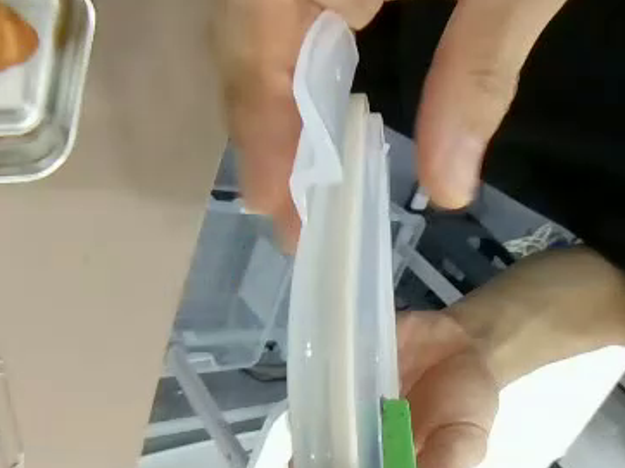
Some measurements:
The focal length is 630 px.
<question>Has the point at (506, 401) got more than 200 centimetres of space between it and the camera? (Y/N)</question>
<answer>N.</answer>
<question>Depth estimate for the point at (195, 18), please. Report lengths in cm. Tell me briefly.</question>
<answer>42.7 centimetres or so.</answer>
<question>In three-dimensional space, how far apart are the point at (506, 401) and the point at (589, 258)? Report lengths in cm. Answer in a sentence.</question>
<answer>It comes to 75.9 centimetres.</answer>
<question>Camera-to-point at (589, 258) range? Report lengths in cm. Tell me briefly.</question>
<answer>Estimated at 45.8 centimetres.</answer>
<question>which one is more distant the point at (454, 234) or the point at (622, 417)
Answer in a sentence.</question>
<answer>It would be the point at (622, 417).</answer>
<question>What distance is there between the point at (454, 234) and the point at (97, 396)? Report lengths in cm. Tell me briefly.</question>
<answer>Roughly 159.7 centimetres.</answer>
<question>Range to the point at (97, 396)? Report lengths in cm. Tell me briefly.</question>
<answer>About 55.8 centimetres from the camera.</answer>
<question>I'd like the distance from the camera to the point at (235, 306). Report lengths in cm. Answer in a sentence.</question>
<answer>The point at (235, 306) sits about 183.8 centimetres away.</answer>
